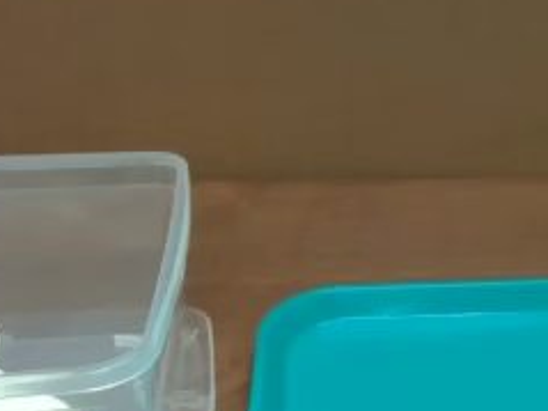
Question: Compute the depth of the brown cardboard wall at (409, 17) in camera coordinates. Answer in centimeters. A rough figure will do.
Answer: Approx. 57 centimeters.

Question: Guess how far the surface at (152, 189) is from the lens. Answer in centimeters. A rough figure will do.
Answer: Approx. 39 centimeters.

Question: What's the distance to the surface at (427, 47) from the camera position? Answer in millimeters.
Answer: Approx. 577 millimeters.

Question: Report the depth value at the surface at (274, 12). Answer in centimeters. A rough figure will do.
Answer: Approx. 58 centimeters.

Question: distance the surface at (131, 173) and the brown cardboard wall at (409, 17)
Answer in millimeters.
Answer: Approx. 279 millimeters.

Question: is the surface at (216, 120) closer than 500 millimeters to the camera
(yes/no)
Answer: No.

